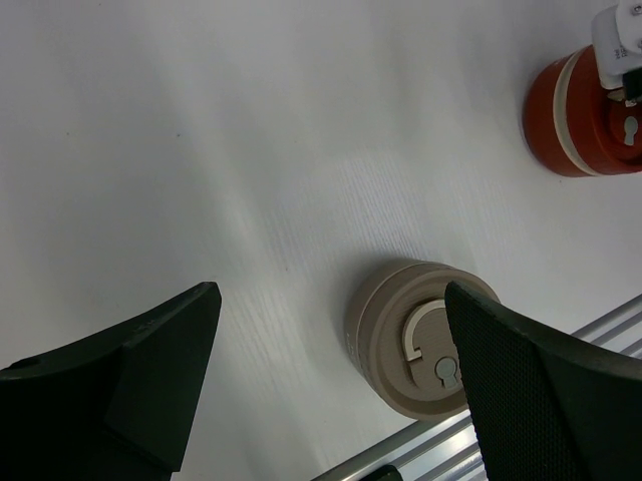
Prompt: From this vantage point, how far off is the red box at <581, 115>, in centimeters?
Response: approx. 31.0 centimeters

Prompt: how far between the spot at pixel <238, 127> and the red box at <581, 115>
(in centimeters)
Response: approx. 27.1 centimeters

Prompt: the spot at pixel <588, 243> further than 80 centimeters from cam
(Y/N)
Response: N

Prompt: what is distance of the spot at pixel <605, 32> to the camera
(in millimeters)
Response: approx. 225 millimeters

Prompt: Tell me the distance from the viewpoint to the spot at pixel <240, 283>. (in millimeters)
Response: approx. 302 millimeters

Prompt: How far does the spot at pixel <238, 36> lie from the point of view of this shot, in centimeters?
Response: approx. 28.9 centimeters

